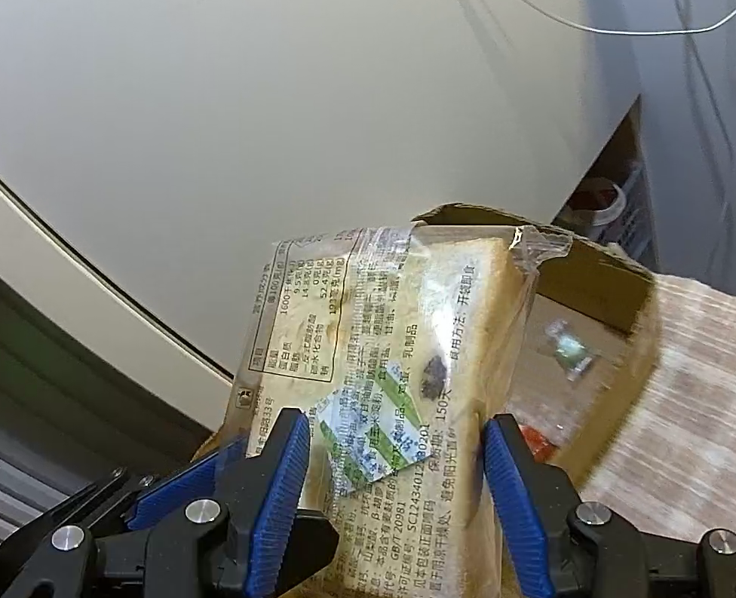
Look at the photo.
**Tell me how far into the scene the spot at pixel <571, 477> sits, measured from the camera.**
approximately 18.6 centimeters

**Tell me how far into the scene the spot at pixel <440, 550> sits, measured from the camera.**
approximately 10.2 centimeters

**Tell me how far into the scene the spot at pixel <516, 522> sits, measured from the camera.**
approximately 8.3 centimeters

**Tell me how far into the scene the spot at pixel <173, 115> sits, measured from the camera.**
approximately 24.8 centimeters

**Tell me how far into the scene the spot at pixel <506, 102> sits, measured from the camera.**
approximately 39.9 centimeters

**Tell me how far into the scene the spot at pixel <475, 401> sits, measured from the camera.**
approximately 11.3 centimeters

